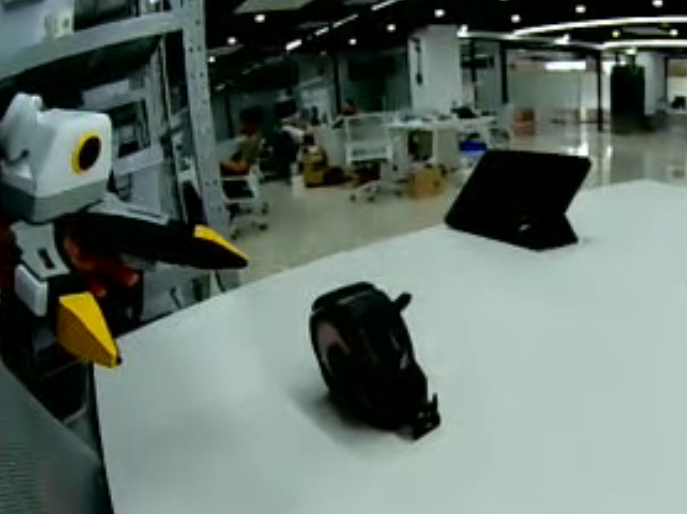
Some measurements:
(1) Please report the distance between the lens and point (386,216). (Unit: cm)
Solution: Its depth is about 360 cm.
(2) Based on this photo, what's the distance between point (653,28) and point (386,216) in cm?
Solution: Roughly 355 cm.
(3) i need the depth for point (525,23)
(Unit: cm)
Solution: Roughly 497 cm from the viewpoint.
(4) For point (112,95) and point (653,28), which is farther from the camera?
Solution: I think point (653,28).
